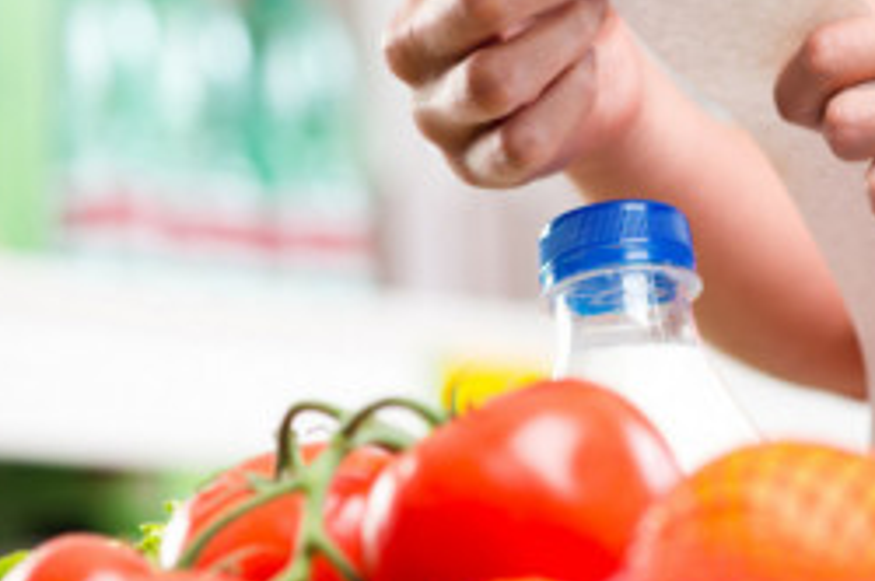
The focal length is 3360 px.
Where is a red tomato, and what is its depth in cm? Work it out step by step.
Position in the image: (512, 498)
Opposite edges: (365, 565), (656, 432)
Span in pixels = sqrt((656 - 365)**2 + (565 - 432)**2) = 320 px
True span ~ 7.5 cm
Distance from the camera = focal length * true span / span in pixels = 3360 * 7.5 / 320 = 78.8 cm
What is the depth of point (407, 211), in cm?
258.9
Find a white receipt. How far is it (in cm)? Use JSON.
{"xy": [729, 61], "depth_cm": 110.4}
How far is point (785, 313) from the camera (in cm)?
148.6
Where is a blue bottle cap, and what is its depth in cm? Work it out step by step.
Position in the image: (614, 239)
Opposite edges: (537, 250), (687, 229)
Span in pixels = sqrt((687 - 537)**2 + (250 - 229)**2) = 151 px
True span ~ 4.2 cm
Distance from the camera = focal length * true span / span in pixels = 3360 * 4.2 / 151 = 93.5 cm
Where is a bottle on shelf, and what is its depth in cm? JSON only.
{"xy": [99, 82], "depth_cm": 239.4}
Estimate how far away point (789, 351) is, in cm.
151.7
